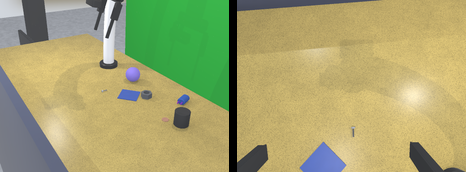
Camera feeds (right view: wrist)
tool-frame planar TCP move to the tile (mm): left by 57, down by 163
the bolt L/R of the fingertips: right
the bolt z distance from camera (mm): 326
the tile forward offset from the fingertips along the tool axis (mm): 204
